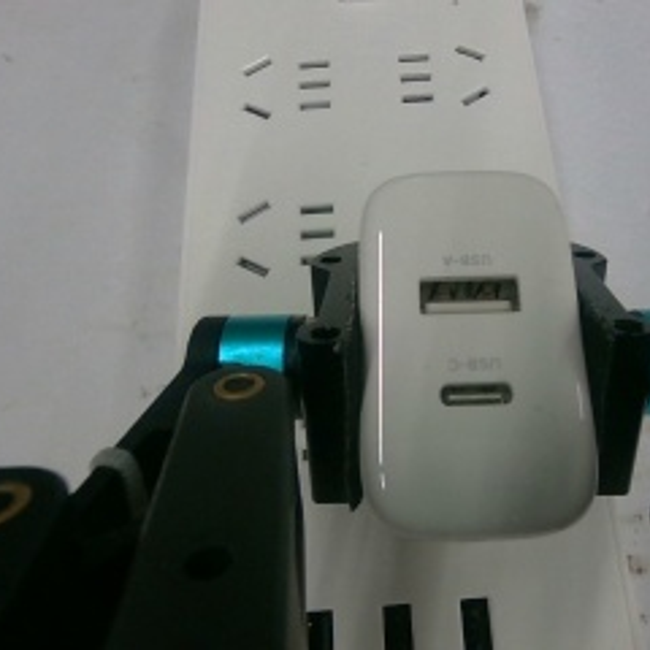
**If the photo were flipped upside down, which of the power strip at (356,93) or the white plug adapter would end up nearer the top edge?**
the white plug adapter

**With only the camera's flash as light, would the power strip receive more flash light than the white plug adapter?**
no

**Suppose the image were accidentally flipped horizontally. Would the power strip then show up to the right or left of the white plug adapter?**
right

**If a finger tracing straight across the picture must touch the power strip before the white plug adapter, does it start from the right or left?**
left

